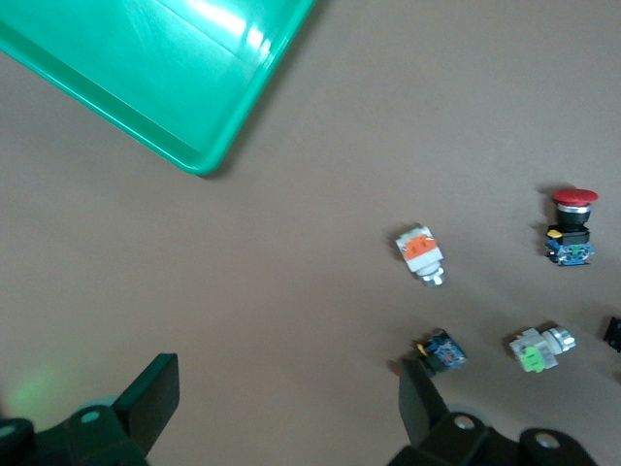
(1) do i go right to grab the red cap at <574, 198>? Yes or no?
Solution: Yes
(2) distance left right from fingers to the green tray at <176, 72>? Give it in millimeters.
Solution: Close to 135 mm to the left.
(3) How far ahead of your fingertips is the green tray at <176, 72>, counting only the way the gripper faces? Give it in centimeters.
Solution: 24.8 cm ahead.
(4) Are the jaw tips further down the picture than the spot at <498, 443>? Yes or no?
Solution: No.
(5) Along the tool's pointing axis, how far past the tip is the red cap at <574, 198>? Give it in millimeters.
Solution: Approx. 221 mm.
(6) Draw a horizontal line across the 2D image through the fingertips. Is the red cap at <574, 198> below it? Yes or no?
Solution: No.
